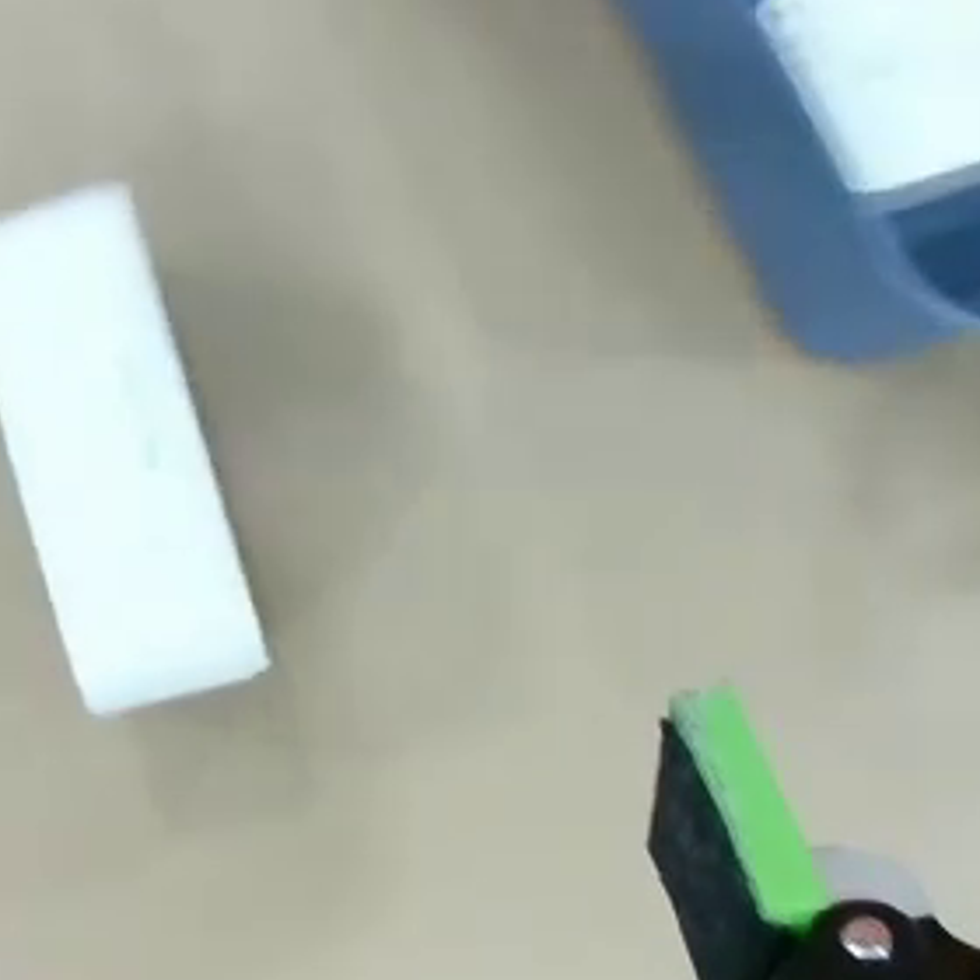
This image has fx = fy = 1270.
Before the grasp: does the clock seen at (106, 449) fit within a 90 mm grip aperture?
Yep
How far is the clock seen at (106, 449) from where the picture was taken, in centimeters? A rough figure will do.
31
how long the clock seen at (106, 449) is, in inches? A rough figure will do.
5
